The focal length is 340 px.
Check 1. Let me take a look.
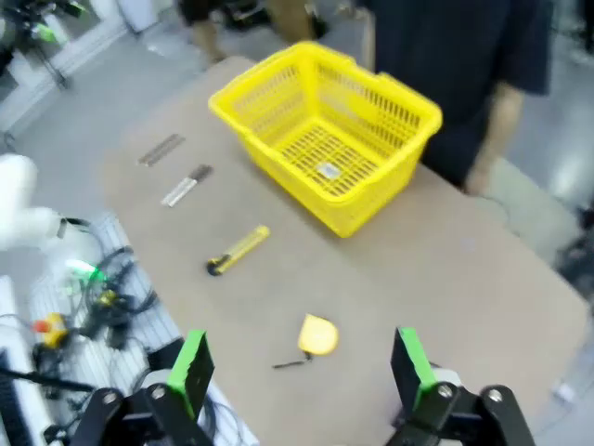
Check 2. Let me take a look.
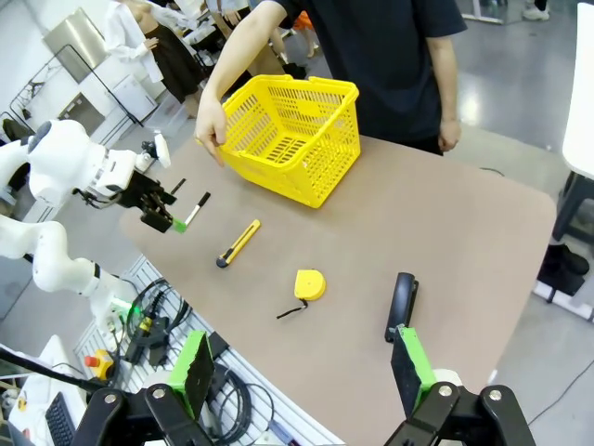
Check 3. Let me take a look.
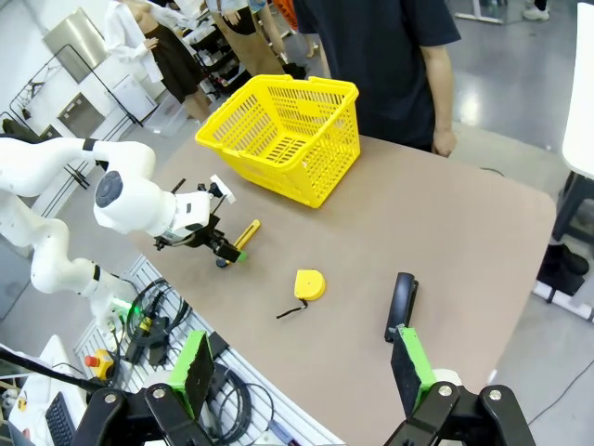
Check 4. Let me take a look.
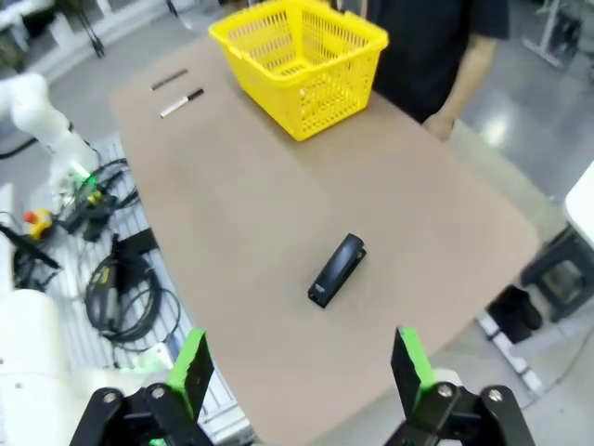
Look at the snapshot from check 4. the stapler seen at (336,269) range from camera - 0.5 m
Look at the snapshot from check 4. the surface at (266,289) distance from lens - 0.5 m
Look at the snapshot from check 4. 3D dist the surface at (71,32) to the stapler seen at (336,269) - 4.4 m
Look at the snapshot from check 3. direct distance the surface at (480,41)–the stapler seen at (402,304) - 2.9 m
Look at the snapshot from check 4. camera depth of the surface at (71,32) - 2.9 m
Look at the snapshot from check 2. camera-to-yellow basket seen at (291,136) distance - 0.9 m
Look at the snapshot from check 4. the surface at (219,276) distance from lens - 0.6 m
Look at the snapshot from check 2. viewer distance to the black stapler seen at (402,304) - 0.5 m
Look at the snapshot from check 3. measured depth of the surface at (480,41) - 2.3 m
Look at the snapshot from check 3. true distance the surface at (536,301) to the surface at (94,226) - 3.6 m
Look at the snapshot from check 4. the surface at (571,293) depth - 1.3 m
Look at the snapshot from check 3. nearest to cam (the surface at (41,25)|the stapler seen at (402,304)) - the stapler seen at (402,304)
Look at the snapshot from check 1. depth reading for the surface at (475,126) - 0.7 m
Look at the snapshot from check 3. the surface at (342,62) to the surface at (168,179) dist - 0.7 m
